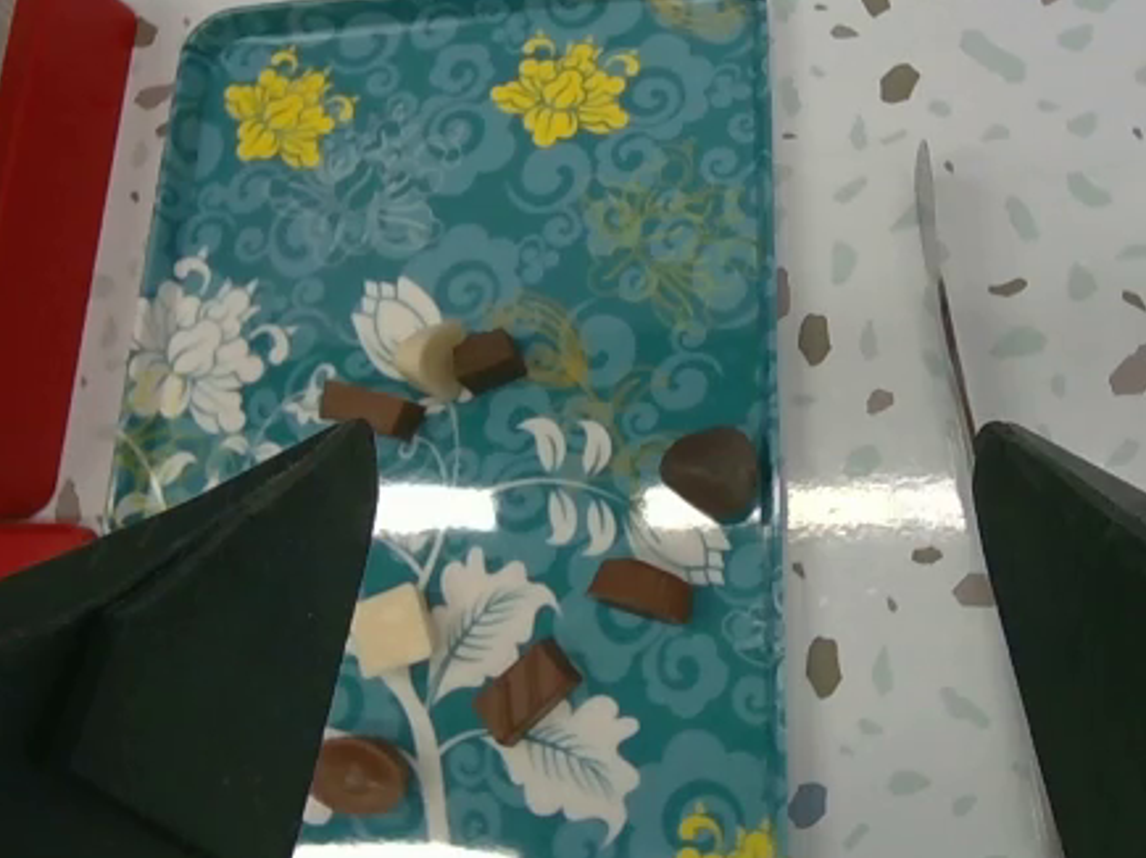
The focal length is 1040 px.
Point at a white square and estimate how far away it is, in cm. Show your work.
Position in the image: (388, 625)
Edge pixels: (378, 595), (402, 667)
Span in pixels = √((402 − 378)² + (667 − 595)²) = 76 px
Real span ≈ 2.7 cm
Distance = focal length × real span / span in pixels = 1040 × 2.7 / 76 = 36.9 cm
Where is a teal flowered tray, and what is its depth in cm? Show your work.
Position in the image: (530, 156)
Edge pixels: (116, 458), (775, 450)
Span in pixels = √((775 − 116)² + (458 − 450)²) = 659 px
Real span ≈ 26.9 cm
Distance = focal length × real span / span in pixels = 1040 × 26.9 / 659 = 42.5 cm
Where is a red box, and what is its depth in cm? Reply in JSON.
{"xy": [25, 275], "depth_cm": 41.8}
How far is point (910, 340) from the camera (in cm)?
39.2
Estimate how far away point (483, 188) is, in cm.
43.4
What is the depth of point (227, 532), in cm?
10.1
